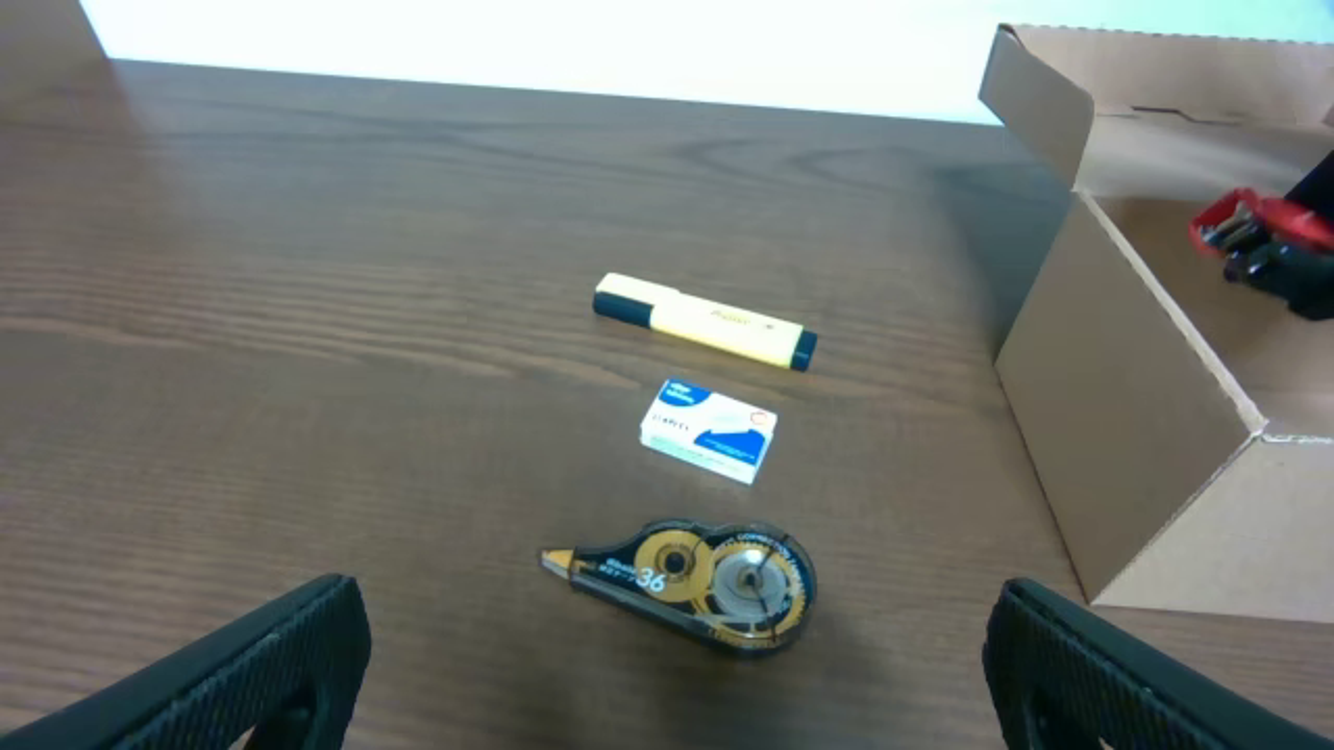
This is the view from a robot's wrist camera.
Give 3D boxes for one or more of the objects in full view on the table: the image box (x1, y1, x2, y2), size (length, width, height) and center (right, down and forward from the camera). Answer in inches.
- white blue eraser: [640, 379, 777, 483], [2.0, 1.2, 0.7], [0.7, 1.0, 11.6] in

